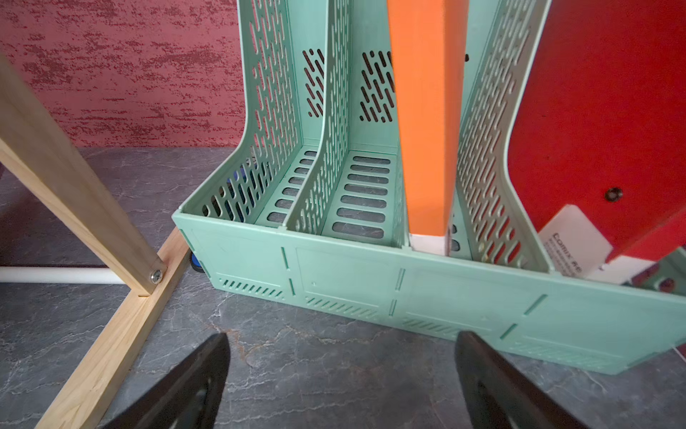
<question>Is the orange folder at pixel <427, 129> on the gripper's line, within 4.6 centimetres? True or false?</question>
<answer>False</answer>
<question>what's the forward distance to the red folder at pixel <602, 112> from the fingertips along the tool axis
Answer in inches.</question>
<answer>3.9 inches</answer>
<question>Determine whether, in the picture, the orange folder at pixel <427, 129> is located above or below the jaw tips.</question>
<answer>Above</answer>
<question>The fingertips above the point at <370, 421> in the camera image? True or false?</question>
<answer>True</answer>
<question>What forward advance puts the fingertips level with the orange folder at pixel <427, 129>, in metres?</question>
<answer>0.046 metres</answer>
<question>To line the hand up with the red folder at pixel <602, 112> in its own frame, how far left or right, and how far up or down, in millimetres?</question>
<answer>Right: 162 millimetres, up: 72 millimetres</answer>
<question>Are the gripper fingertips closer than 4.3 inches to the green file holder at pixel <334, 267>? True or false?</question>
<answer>True</answer>
